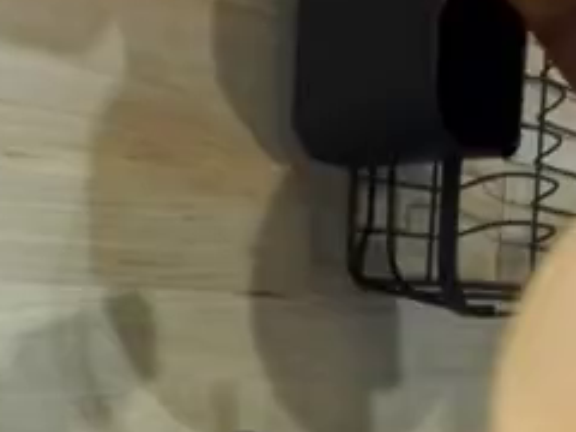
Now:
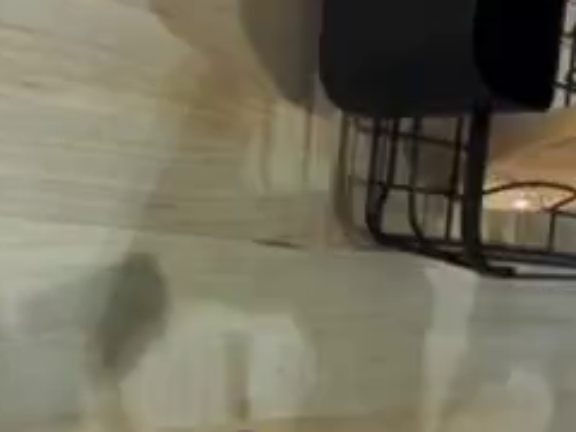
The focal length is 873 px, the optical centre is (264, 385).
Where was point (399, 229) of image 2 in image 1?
[379, 272]
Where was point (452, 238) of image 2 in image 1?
[432, 279]
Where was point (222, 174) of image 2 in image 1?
[203, 229]
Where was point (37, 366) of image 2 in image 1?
[27, 424]
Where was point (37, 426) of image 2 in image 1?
out of view
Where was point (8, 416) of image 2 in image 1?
out of view
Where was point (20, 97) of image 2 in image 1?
[3, 165]
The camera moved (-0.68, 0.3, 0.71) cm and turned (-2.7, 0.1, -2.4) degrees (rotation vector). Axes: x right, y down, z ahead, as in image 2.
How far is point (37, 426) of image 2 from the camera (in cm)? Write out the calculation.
Same point in image 1: out of view, so can't triangulate
Depth ~ 37.0 cm
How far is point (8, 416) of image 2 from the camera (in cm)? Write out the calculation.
Same point in image 1: out of view, so can't triangulate
Depth ~ 36.1 cm
